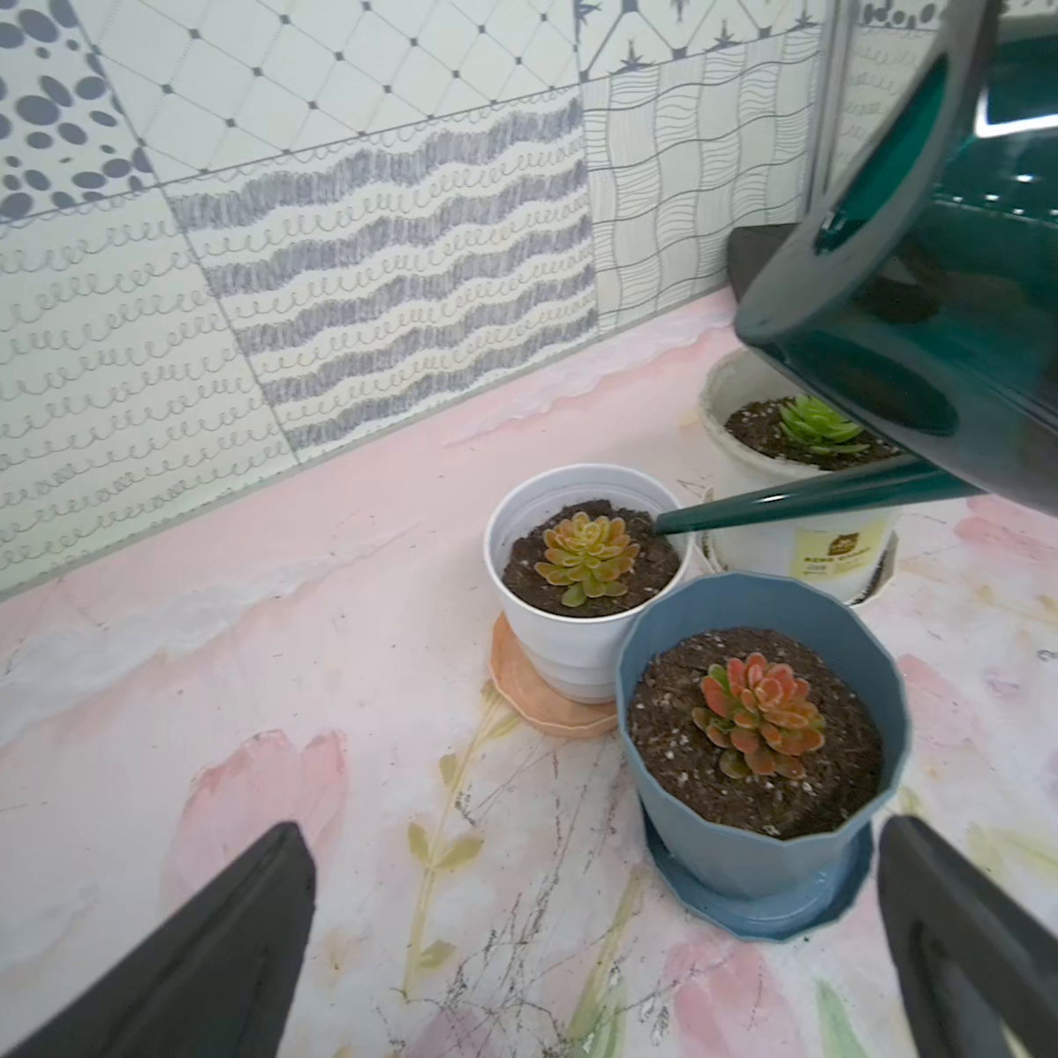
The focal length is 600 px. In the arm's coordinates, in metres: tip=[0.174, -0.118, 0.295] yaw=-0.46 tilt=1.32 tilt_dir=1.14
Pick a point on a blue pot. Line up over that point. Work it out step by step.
Blue pot: pixel (744, 863)
Spot straight below the gripper: below the image
Error right in the image ≈ 0.045 m
Error up in the image ≈ 0.063 m
Image right, in the arm's axes = (cos(yaw), sin(yaw)) = (cos(-0.46), sin(-0.46)) = (0.896, -0.444)
Image up, in the arm's axes = (-sin(yaw), cos(yaw)) = (0.444, 0.896)
Move = error right × image right + error up × image up = 0.045 × (0.896, -0.444) + 0.063 × (0.444, 0.896) = (0.068, 0.036) m
New position = tip + move = (0.174, -0.118) + (0.068, 0.036) = (0.242, -0.082) m
Length of the move = √(0.068² + 0.036²) = 0.077 m
Lined up already (within 0.02 m)? 0.077 ≥ 0.02, so no
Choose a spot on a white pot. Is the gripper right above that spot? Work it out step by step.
White pot: pixel (568, 646)
Spot straight below the gripper: below the image
Error right in the image ≈ -0.036 m
Error up in the image ≈ 0.174 m
Image right, in the arm's axes = (cos(yaw), sin(yaw)) = (cos(-0.46), sin(-0.46)) = (0.896, -0.444)
Image up, in the arm's axes = (-sin(yaw), cos(yaw)) = (0.444, 0.896)
Move = error right × image right + error up × image up = -0.036 × (0.896, -0.444) + 0.174 × (0.444, 0.896) = (0.045, 0.172) m
New position = tip + move = (0.174, -0.118) + (0.045, 0.172) = (0.219, 0.054) m
Length of the move = √(0.045² + 0.172²) = 0.178 m
Lined up (within 0.02 m)? 0.178 ≥ 0.02, so no
